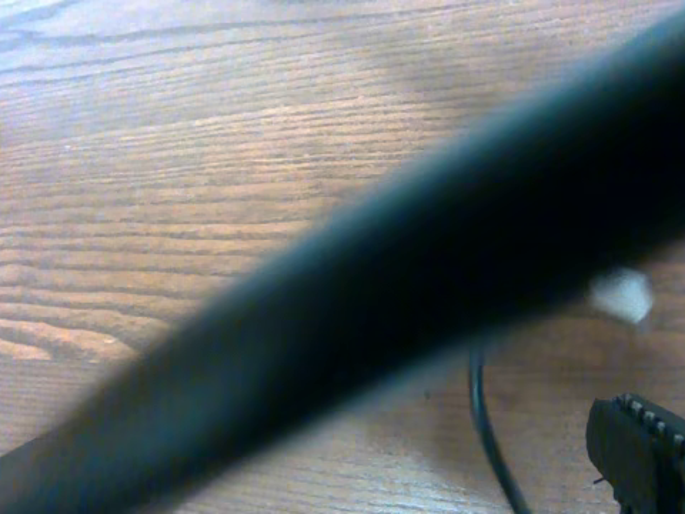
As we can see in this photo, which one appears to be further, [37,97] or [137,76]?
[37,97]

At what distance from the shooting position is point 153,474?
21.2cm

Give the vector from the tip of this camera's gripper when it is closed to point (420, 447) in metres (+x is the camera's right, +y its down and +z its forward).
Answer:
(0.023, 0.040, 0.081)

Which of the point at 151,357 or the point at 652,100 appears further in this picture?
the point at 151,357

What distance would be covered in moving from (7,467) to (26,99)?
369mm

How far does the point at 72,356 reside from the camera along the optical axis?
0.253 metres

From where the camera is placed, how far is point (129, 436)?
3.72 inches

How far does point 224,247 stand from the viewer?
243mm

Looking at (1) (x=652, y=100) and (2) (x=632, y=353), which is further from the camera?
(1) (x=652, y=100)

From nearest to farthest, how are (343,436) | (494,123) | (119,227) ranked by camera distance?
(343,436) → (494,123) → (119,227)

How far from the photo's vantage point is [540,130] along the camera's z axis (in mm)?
205

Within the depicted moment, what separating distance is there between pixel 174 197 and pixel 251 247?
64 millimetres

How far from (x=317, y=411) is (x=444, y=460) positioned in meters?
0.056

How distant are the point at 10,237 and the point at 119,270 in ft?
0.313

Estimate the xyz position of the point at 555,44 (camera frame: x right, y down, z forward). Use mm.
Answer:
(105, -104, 218)

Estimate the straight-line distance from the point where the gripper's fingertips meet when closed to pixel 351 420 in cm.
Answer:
10.0

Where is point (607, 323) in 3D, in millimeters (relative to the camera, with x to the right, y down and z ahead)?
(101, 25, 168)

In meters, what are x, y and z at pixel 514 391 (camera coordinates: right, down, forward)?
(0.066, 0.051, 0.171)

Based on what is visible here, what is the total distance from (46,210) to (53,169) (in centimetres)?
3.1

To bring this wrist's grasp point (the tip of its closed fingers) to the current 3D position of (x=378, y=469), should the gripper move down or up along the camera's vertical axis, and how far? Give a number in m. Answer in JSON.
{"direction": "down", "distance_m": 0.049}

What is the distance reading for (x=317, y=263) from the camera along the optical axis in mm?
221

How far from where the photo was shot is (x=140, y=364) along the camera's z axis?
9.28 inches

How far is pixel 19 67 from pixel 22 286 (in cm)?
19.2

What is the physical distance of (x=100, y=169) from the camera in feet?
0.979

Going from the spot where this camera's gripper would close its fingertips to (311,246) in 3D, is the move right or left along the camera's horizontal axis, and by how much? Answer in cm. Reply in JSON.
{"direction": "left", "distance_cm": 2.1}

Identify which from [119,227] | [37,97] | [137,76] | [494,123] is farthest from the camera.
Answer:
[37,97]

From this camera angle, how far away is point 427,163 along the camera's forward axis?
8.64 inches
